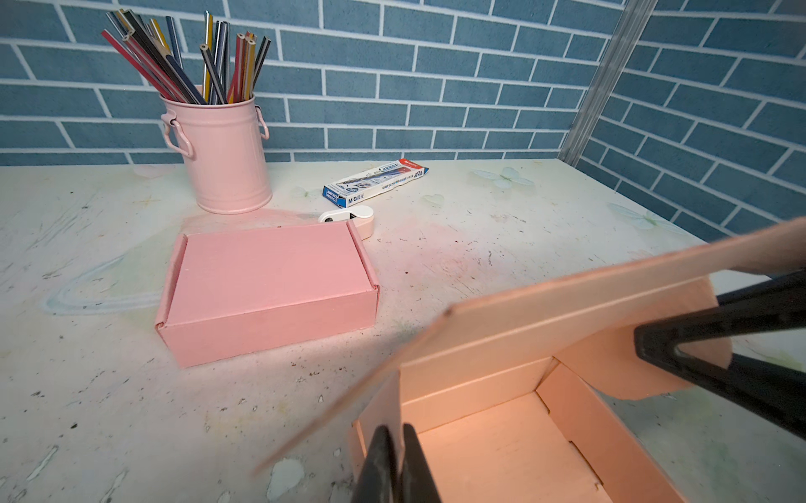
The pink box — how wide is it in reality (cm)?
Roughly 10.9 centimeters.
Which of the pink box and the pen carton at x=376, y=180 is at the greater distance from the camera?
The pen carton.
